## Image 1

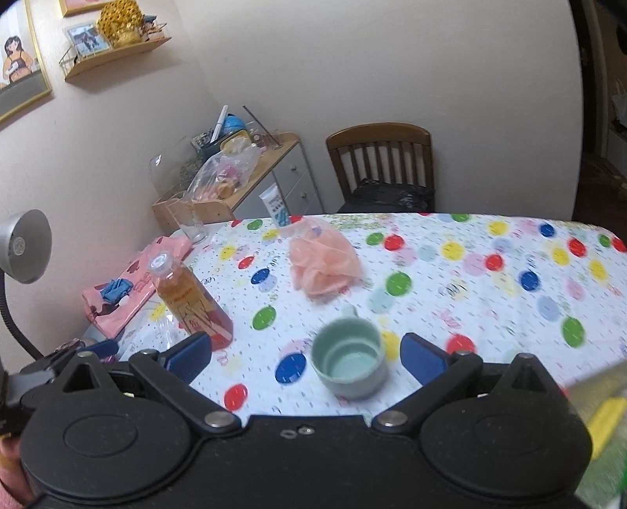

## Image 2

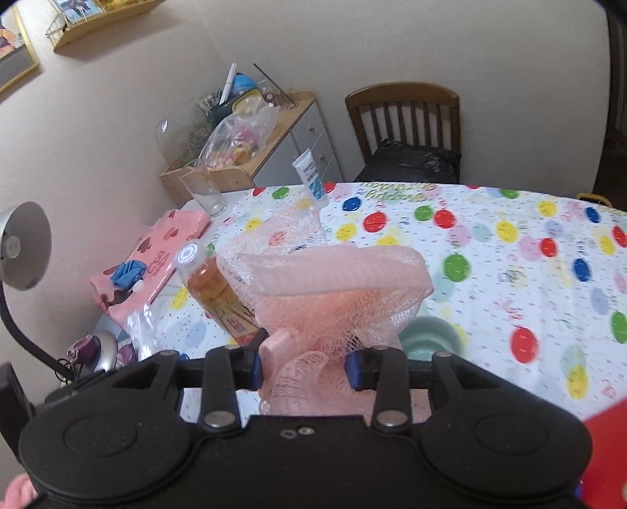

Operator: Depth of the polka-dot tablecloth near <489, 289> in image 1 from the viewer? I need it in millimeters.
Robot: 373
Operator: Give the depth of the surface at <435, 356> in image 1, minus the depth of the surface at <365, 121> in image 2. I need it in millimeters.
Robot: -944
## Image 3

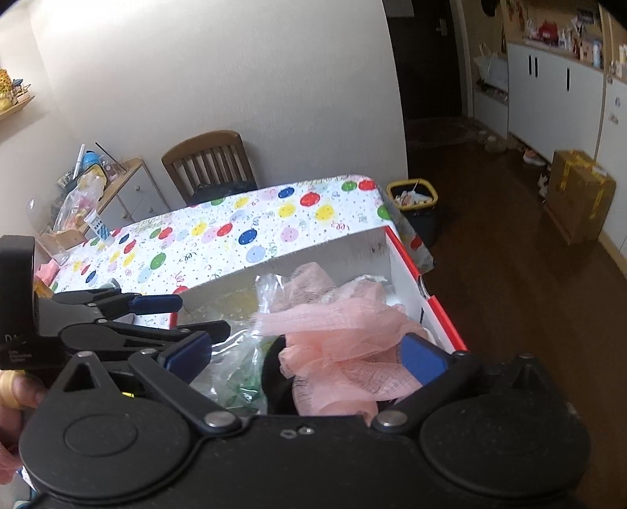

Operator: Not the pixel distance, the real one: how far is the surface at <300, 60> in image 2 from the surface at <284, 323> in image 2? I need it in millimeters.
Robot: 1139
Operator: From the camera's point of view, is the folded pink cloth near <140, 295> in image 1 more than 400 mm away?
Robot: yep
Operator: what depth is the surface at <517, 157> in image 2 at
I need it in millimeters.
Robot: 899
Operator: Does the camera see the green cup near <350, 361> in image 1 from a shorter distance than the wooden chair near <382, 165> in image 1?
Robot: yep
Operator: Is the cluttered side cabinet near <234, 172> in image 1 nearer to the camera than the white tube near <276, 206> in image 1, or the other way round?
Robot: white tube
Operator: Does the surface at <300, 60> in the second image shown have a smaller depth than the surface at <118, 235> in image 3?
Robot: nope
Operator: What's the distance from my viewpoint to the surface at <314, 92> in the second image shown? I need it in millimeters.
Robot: 1020
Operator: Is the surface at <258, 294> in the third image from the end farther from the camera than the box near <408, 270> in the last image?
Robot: yep
